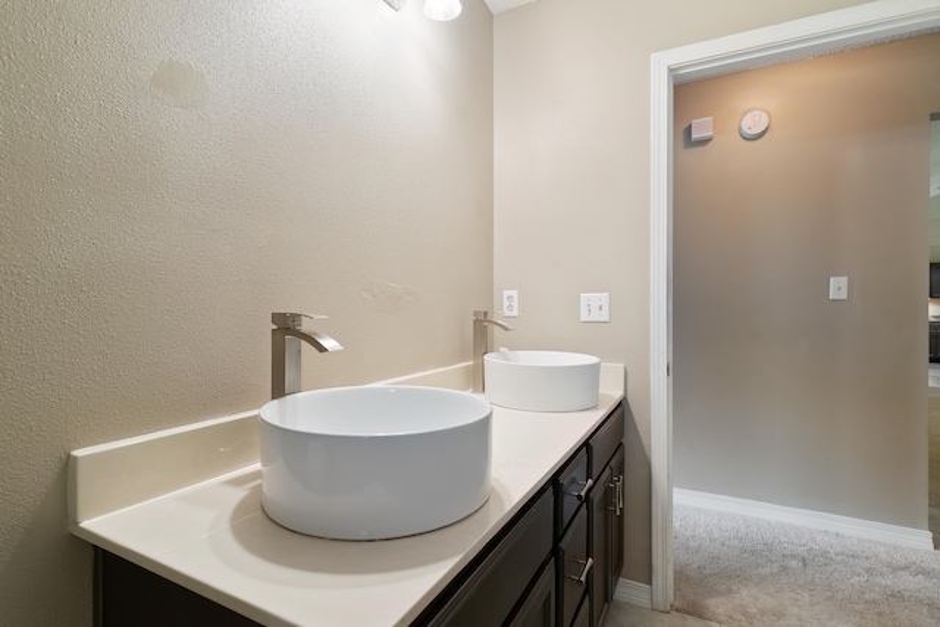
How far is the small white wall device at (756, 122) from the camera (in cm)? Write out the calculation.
Edges: (754, 109), (754, 140)
True span ≈ 16.1 cm
Apparent span = 140 - 109 = 31 px
Focal length ≈ 440 px
Depth = focal length × true span / apparent span = 440 × 16.1 / 31 = 228.5 cm
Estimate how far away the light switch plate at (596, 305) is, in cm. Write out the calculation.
Edges: (580, 307), (610, 307)
True span ≈ 11.4 cm
Apparent span = 610 - 580 = 30 px
Depth = focal length × true span / apparent span = 440 × 11.4 / 30 = 167.2 cm
